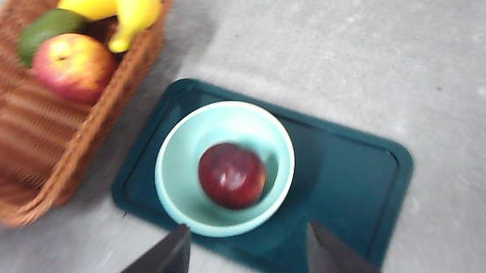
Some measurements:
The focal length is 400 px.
- Need depth of the dark tray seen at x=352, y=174 from the camera. (Unit: inches) Digits only.
= 15.0
- I'm aiming for the dark tray: left or right from here?
= right
- After a 6.1 inches push forward along its pointing axis, is the end effector still shy of the basket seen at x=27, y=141?
= Yes.
